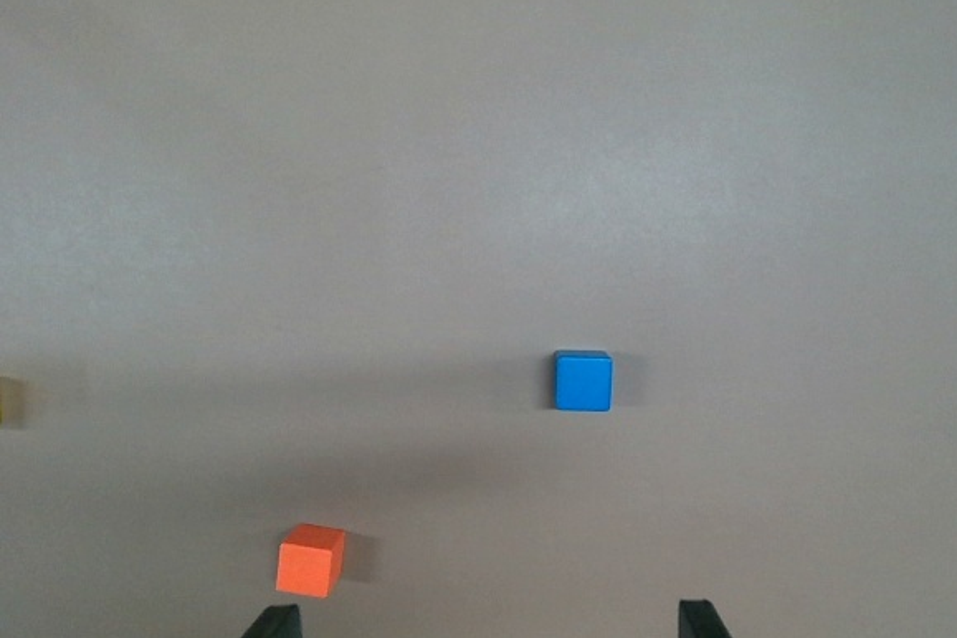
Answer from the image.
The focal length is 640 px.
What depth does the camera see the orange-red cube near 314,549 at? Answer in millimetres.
~605 millimetres.
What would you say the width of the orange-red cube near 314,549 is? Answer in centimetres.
~5.7 centimetres.
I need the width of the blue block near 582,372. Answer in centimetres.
~5.0 centimetres.
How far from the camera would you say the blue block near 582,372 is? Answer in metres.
~0.573 metres.
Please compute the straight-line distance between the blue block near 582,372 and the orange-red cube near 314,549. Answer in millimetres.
~304 millimetres.
